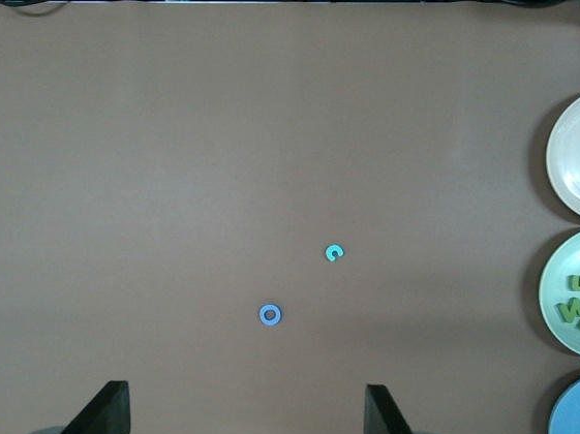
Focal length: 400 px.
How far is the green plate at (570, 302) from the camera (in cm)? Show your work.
Physical span ≈ 16.2 cm
Edges: (569, 239), (569, 348)
Span in the image = 348 - 239 = 109 px
Distance from the camera = focal length × physical span / span in the image = 400 × 16.2 / 109 = 59.4 cm
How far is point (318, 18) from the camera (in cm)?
60.4
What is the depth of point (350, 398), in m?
0.627
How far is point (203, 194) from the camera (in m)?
0.625
